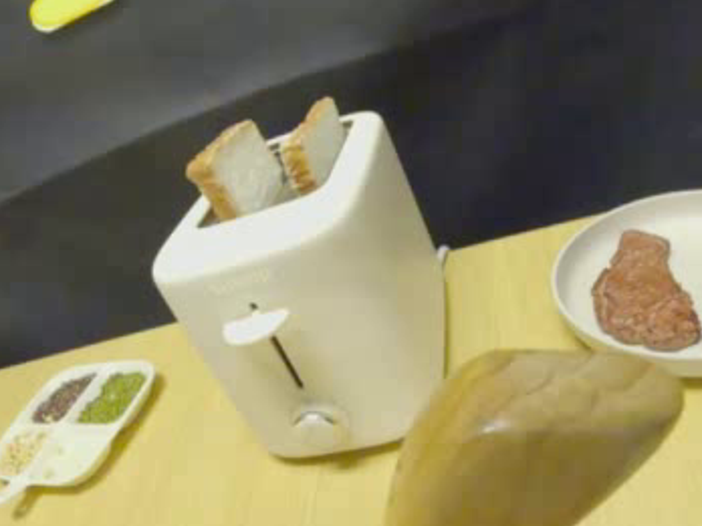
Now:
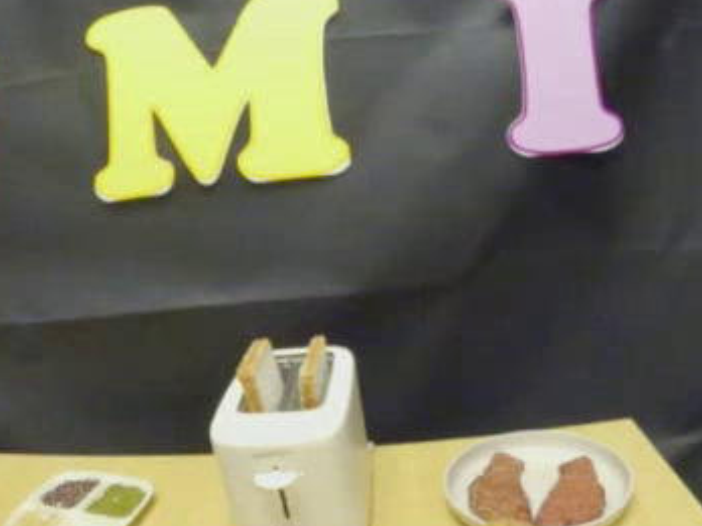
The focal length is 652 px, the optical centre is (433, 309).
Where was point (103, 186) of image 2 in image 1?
[41, 16]
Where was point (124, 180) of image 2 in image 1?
[62, 2]
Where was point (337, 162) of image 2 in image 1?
out of view
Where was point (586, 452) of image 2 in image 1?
out of view
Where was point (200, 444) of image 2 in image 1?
hidden
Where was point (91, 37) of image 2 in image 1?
out of view
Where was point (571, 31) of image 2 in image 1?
out of view
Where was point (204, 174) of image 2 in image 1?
out of view
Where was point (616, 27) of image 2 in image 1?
out of view
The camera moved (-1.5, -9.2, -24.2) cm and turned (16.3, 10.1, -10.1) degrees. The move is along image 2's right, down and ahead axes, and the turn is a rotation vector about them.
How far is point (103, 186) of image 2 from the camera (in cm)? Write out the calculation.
Same point in image 1: (41, 16)
Lens distortion: too large to triangulate
Depth by eye ≈ 81.2 cm
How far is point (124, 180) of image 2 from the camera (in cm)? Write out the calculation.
Same point in image 1: (62, 2)
Lens distortion: too large to triangulate
Depth by eye ≈ 81.7 cm
